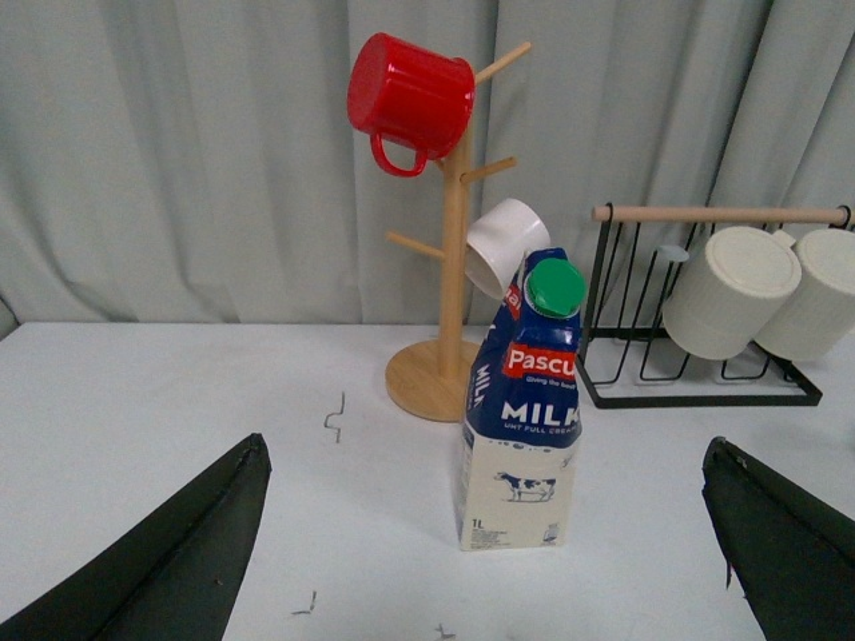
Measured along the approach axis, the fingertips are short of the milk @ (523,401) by 15.5cm.
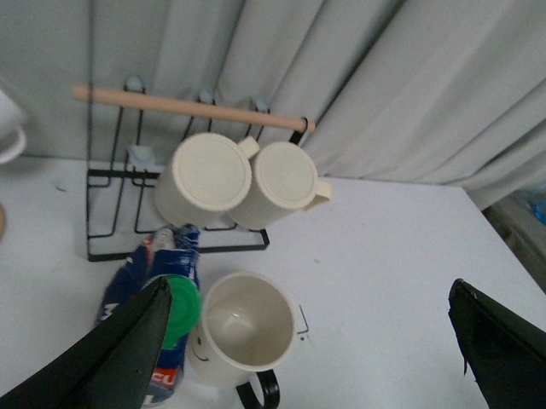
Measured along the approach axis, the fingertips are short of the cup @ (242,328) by 18.8cm.
